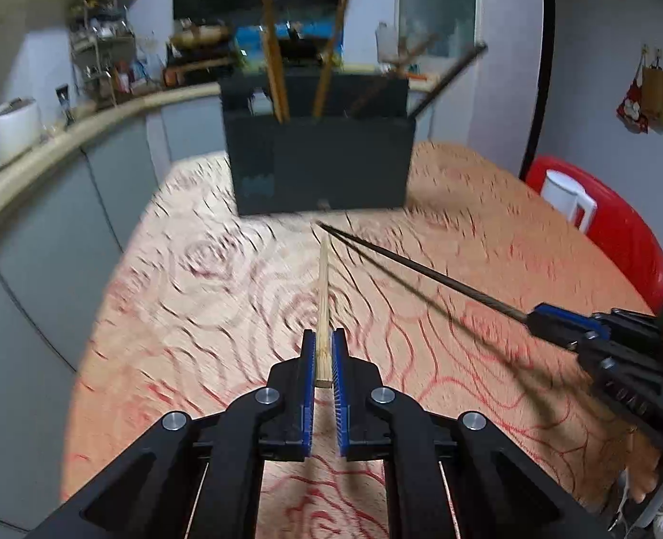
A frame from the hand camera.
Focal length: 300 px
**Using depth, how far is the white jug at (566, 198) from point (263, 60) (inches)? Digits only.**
59.7

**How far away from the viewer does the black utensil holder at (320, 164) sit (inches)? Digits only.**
12.1

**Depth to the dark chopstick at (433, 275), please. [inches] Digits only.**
10.1

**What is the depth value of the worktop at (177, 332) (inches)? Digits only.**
8.2

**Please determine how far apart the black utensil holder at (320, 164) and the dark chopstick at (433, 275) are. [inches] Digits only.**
6.5

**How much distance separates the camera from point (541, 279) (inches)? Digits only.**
10.6

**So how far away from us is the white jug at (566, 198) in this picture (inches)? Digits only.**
23.1

